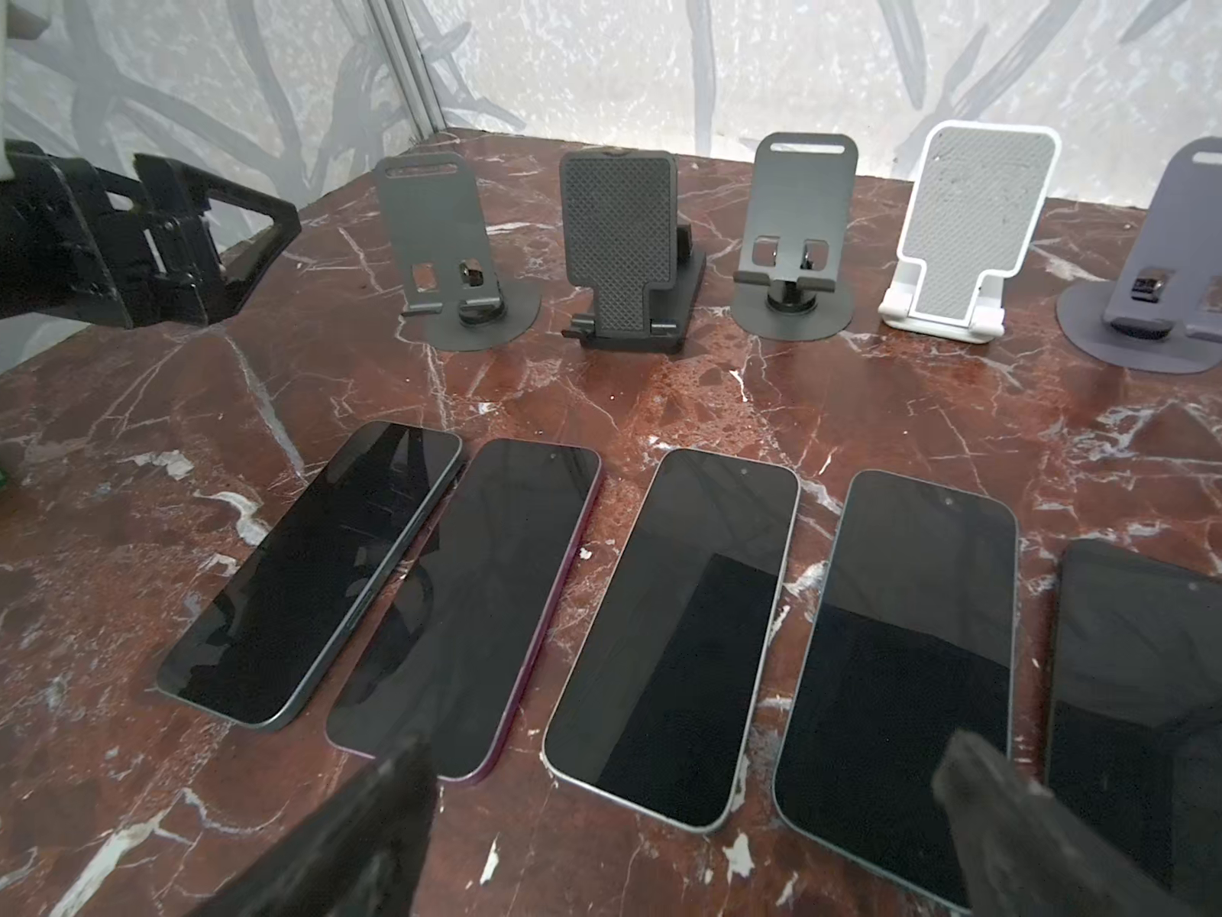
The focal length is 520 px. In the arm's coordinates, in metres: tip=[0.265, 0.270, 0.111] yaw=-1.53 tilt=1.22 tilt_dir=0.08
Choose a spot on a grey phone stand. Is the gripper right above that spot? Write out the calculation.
Grey phone stand: at (1161, 319)
Going straight down, the gripper lands at: (709, 853)
Offset right in the picture ≈ 0.250 m
Offset up in the picture ≈ 0.205 m
Picture right, in the arm's axes = (cos(yaw), sin(yaw)) = (cos(-1.53), sin(-1.53)) = (0.041, -0.999)
Picture up, in the arm's axes = (-sin(yaw), cos(yaw)) = (0.999, 0.041)
Move = offset right · picture right + offset up · picture up = 0.250 · (0.041, -0.999) + 0.205 · (0.999, 0.041) = (0.215, -0.241) m
Target = tip + move = (0.265, 0.270) + (0.215, -0.241) = (0.480, 0.029) m
Length of the move = √(0.215² + (-0.241)²) = 0.323 m
Lined up (within 0.02 m)? 0.323 ≥ 0.02, so no
